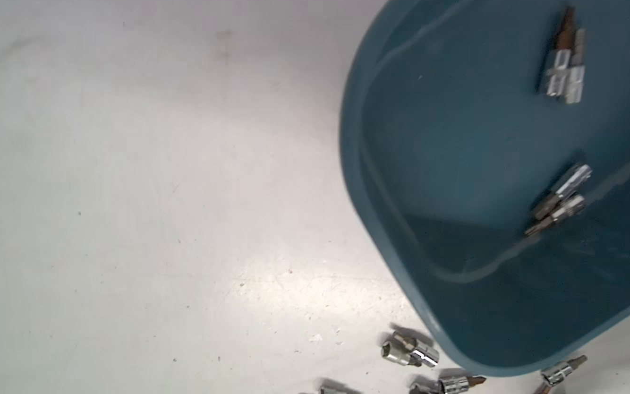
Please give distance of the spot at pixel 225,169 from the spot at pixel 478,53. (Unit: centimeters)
13.7cm

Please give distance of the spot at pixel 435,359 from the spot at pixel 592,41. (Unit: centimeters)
20.2cm

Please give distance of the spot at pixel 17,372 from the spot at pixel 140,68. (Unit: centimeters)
17.1cm

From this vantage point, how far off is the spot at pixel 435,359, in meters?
0.212m

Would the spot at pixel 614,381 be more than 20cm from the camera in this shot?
yes

